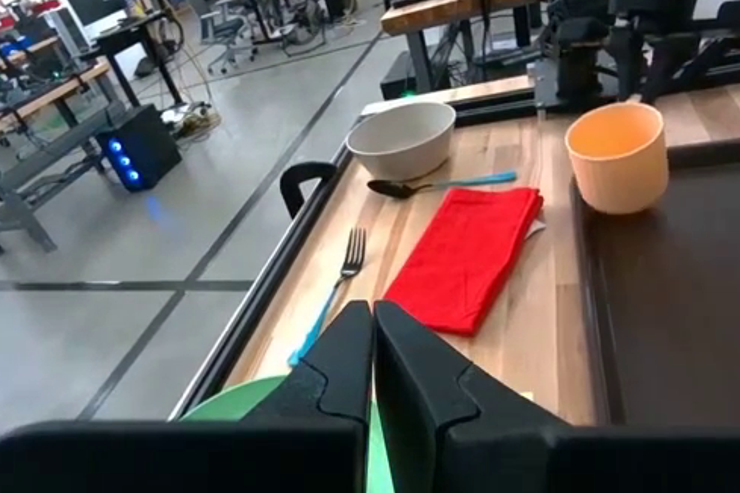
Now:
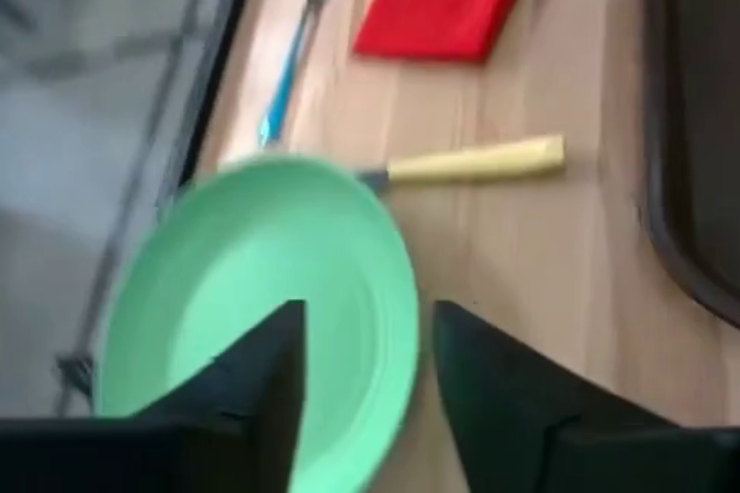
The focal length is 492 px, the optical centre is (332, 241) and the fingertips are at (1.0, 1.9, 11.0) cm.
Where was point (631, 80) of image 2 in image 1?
[578, 364]
